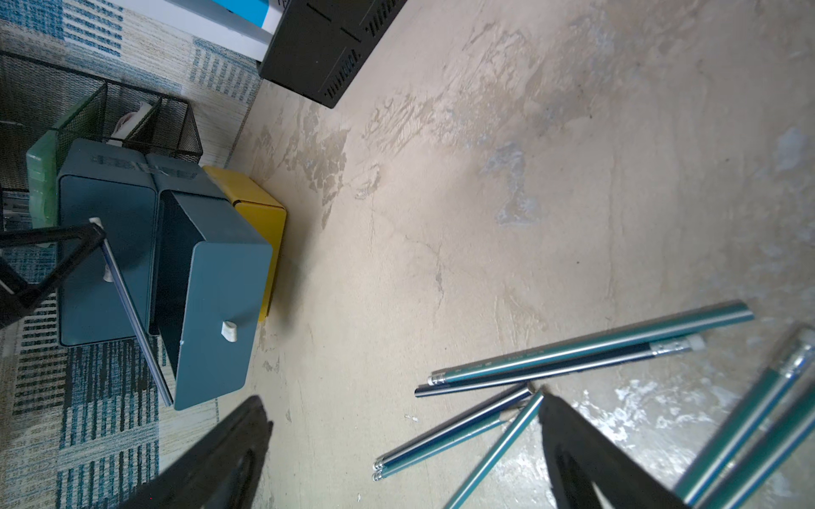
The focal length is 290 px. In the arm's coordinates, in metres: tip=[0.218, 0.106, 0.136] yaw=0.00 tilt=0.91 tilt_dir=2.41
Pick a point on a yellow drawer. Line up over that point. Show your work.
Yellow drawer: pixel (255, 206)
Spot straight below the gripper: (538, 352)
Error right in the image ≈ -0.351 m
Error up in the image ≈ 0.136 m
Image right, in the arm's axes = (cos(yaw), sin(yaw)) = (cos(0.00), sin(0.00)) = (1.000, 0.000)
Image up, in the arm's axes = (-sin(yaw), cos(yaw)) = (0.000, 1.000)
Move = error right × image right + error up × image up = -0.351 × (1.000, 0.000) + 0.136 × (0.000, 1.000) = (-0.351, 0.136) m
New position = tip + move = (0.218, 0.106) + (-0.351, 0.136) = (-0.133, 0.242) m
Length of the move = √((-0.351)² + 0.136²) = 0.376 m
Lined up already (within 0.02 m)? 0.376 ≥ 0.02, so no
